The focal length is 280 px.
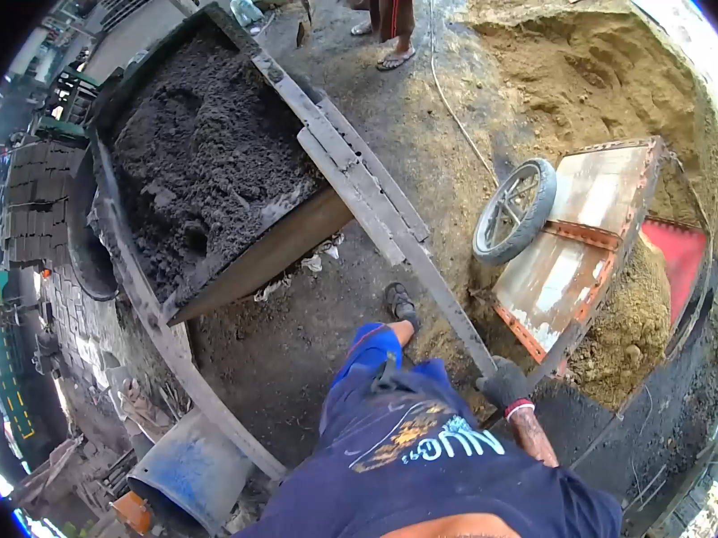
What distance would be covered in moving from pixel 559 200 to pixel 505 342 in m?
0.81

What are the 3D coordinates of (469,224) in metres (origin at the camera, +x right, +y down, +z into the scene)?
(0.537, -0.224, 1.272)

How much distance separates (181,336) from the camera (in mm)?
1376

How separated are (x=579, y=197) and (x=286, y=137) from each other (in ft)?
2.94

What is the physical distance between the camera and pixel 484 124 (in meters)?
1.26

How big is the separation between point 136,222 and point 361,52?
147.5cm

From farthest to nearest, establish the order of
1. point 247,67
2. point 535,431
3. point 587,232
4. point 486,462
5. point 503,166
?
point 503,166
point 587,232
point 247,67
point 535,431
point 486,462

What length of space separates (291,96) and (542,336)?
840 mm

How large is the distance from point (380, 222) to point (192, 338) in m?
1.48

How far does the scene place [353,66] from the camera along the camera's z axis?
1285 mm

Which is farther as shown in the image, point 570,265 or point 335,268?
point 335,268

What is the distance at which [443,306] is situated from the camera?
471mm

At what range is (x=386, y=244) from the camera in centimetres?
45.6

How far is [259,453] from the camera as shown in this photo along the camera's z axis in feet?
1.61

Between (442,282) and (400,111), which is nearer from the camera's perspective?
(442,282)

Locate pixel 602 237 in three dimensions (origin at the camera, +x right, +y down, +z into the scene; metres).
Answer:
(0.642, -0.096, 0.517)

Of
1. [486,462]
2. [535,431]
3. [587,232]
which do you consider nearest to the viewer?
[486,462]

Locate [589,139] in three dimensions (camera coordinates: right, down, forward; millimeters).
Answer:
(1298, -779, 1034)

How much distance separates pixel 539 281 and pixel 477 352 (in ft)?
1.56

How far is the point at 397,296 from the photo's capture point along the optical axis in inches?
49.42

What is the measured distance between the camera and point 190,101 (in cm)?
48.6

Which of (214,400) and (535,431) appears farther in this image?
(214,400)

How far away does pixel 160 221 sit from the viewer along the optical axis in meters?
0.53
